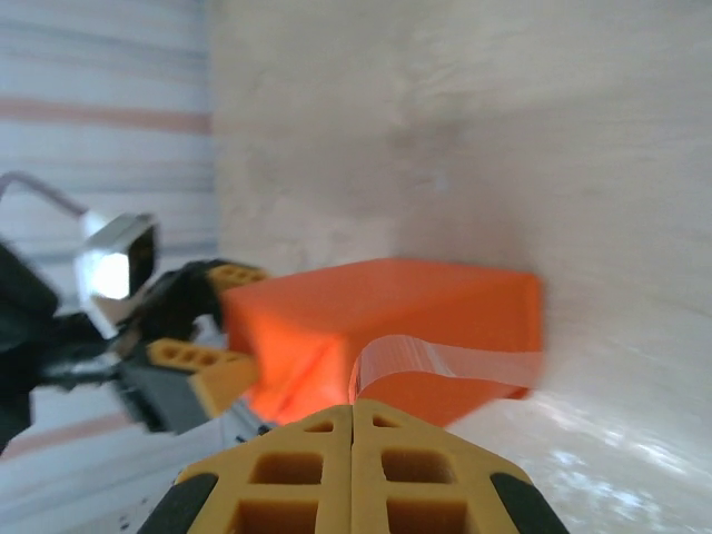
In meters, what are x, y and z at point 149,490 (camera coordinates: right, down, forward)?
(-0.385, 0.427, 0.822)

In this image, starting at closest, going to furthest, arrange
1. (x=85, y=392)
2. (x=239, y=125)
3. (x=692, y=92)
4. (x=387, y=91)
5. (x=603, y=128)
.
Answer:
(x=692, y=92) → (x=603, y=128) → (x=387, y=91) → (x=239, y=125) → (x=85, y=392)

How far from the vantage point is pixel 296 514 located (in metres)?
0.060

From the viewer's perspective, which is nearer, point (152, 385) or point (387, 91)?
point (152, 385)

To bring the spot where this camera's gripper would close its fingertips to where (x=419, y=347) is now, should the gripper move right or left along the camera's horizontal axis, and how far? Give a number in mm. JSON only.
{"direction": "right", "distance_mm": 32}

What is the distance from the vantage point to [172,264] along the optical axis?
79.3 cm

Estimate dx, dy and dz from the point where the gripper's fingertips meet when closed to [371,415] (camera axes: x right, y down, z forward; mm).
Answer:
(3, -5, -10)

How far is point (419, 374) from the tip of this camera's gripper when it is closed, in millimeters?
128

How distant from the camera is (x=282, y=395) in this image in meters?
0.236

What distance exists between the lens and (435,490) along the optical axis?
0.198 feet

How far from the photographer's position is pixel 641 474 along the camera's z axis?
23.8 centimetres

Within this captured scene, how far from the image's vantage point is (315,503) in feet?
0.191

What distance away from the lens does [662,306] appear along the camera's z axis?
22.1 centimetres

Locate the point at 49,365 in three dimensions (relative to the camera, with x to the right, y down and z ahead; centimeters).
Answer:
(-21.6, 7.2, 30.8)

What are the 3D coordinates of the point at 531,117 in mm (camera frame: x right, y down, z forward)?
(110, -91, 270)

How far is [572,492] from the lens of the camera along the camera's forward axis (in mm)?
272

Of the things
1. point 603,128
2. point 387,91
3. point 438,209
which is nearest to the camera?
point 603,128

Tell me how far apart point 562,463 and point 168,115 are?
0.766 m

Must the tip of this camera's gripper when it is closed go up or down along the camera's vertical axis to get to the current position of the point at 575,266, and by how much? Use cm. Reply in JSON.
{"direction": "up", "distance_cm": 3.3}

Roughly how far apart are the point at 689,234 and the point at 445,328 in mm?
125

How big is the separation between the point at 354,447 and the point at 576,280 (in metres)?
0.228

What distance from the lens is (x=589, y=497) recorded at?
0.263 m

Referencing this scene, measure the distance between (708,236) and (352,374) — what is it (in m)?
0.178

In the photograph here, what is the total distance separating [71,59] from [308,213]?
0.485 meters

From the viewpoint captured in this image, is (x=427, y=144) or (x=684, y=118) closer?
(x=684, y=118)

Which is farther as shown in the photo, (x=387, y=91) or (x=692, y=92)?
(x=387, y=91)

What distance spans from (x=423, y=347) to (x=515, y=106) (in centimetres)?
16.8
